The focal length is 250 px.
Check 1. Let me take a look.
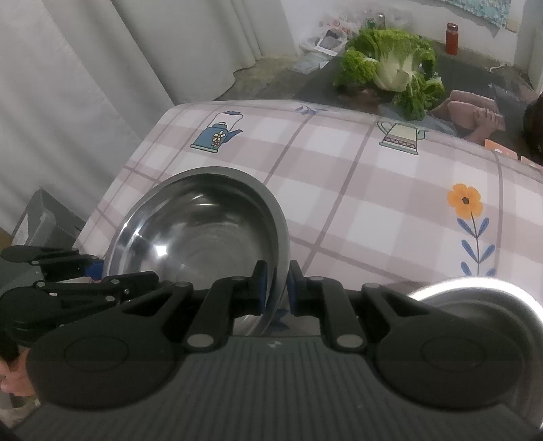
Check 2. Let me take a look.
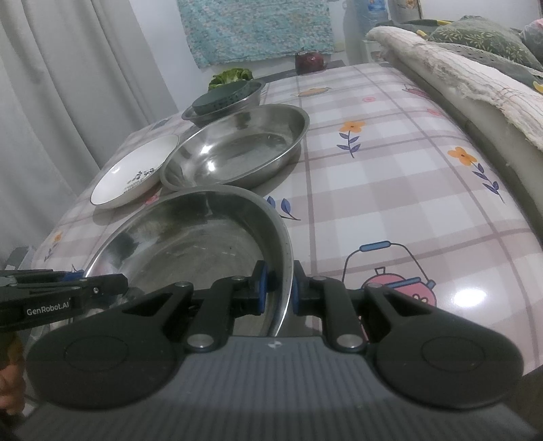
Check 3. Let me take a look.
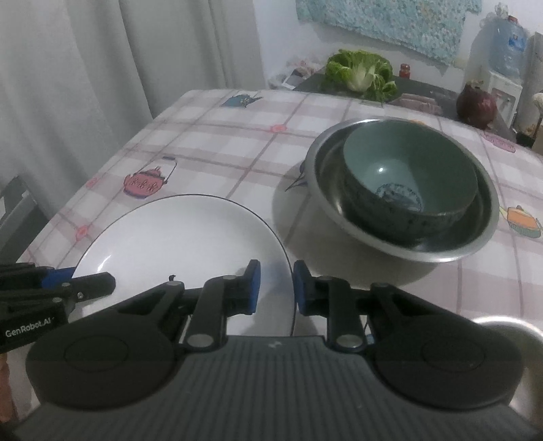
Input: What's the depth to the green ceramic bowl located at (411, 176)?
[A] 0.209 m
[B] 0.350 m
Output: [A]
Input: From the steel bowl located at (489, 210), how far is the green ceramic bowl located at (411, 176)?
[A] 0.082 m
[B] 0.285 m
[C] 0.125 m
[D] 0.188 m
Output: [A]
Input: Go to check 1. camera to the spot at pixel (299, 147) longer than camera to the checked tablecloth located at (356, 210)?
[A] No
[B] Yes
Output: [B]
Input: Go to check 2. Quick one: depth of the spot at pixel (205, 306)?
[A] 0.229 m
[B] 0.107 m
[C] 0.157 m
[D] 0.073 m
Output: [D]
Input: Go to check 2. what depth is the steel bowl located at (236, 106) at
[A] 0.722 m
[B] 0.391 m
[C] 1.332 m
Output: [B]
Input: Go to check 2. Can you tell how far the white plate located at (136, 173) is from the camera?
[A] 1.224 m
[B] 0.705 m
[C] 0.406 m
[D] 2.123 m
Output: [C]
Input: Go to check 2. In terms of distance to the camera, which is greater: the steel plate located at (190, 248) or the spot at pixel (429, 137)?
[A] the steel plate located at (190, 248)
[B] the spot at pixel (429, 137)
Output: [B]
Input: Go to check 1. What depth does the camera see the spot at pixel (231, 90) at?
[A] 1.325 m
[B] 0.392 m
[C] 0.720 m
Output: [A]
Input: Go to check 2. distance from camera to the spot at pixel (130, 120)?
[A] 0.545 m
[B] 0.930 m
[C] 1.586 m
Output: [C]
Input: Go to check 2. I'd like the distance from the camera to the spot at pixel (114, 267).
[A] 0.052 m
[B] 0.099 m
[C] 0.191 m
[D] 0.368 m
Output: [C]
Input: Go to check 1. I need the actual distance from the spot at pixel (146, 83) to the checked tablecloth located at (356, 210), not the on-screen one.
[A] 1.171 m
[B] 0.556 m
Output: [A]
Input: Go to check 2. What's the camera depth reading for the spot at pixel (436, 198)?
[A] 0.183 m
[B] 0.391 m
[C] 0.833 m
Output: [A]
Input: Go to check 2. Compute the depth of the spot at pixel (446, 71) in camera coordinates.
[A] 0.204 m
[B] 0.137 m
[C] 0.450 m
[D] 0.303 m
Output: [D]
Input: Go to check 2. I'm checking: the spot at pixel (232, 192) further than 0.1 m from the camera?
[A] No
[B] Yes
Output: [B]
